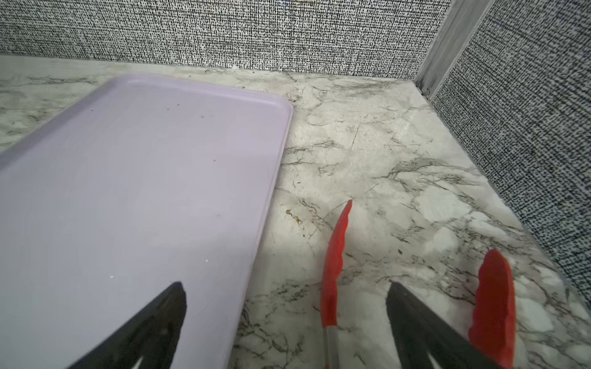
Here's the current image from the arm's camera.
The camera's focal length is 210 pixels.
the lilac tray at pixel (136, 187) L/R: left
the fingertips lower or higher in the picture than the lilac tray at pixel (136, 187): lower
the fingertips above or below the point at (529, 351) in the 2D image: above
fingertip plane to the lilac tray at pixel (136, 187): 11.1 cm
